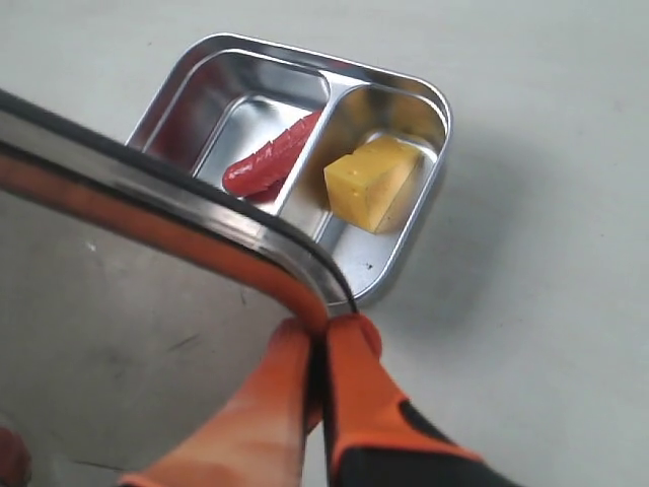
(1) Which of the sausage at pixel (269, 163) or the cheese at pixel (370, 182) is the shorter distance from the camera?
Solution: The cheese.
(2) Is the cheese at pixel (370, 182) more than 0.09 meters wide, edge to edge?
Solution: No.
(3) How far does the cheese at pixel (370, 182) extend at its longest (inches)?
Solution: About 3 inches.
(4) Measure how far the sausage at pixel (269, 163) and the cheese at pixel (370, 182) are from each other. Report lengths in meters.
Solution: About 0.09 meters.
